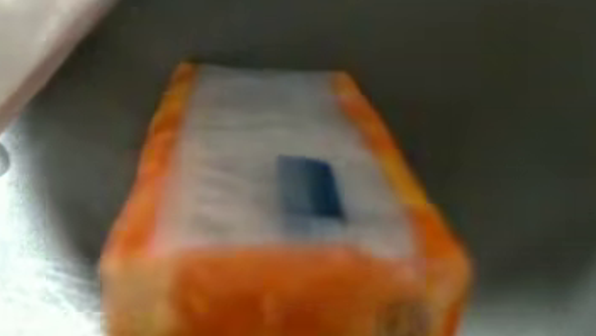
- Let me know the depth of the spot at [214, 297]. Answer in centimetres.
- I'd say 4.1 cm.
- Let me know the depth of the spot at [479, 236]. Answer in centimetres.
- I'd say 9.2 cm.
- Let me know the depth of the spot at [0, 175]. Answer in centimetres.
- I'd say 8.1 cm.
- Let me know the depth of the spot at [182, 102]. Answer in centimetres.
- I'd say 6.6 cm.
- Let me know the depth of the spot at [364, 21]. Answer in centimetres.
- I'd say 7.6 cm.
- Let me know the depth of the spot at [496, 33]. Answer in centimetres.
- I'd say 7.8 cm.
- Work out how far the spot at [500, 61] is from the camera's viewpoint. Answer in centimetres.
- I'd say 8.0 cm.
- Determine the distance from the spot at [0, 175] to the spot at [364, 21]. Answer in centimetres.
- Estimated: 5.8 cm.
